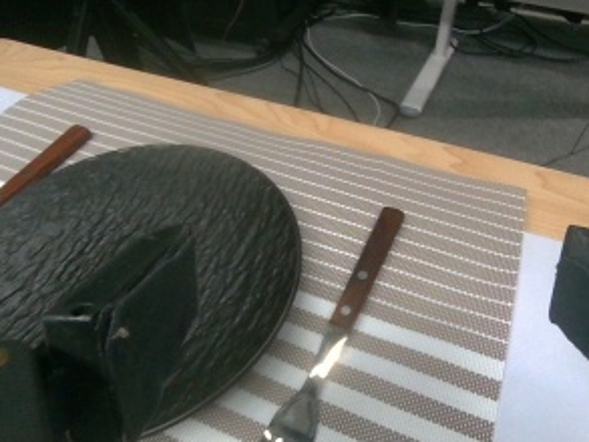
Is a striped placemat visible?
Yes.
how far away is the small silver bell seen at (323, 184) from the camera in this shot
No small silver bell in view, so I can't say.
